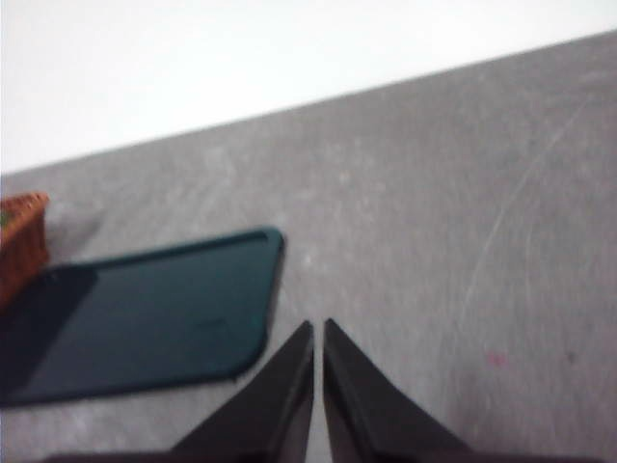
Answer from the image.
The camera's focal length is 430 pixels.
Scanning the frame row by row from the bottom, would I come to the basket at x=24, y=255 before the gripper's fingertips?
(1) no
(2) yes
1
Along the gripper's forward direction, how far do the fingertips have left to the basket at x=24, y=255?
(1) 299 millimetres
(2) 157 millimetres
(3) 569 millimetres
1
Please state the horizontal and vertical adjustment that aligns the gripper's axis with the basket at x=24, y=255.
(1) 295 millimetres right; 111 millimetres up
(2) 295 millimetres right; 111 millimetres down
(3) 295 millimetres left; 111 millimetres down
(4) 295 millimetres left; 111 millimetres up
3
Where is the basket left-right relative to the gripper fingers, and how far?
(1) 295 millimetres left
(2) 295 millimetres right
1
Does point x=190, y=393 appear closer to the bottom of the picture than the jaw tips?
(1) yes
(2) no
1
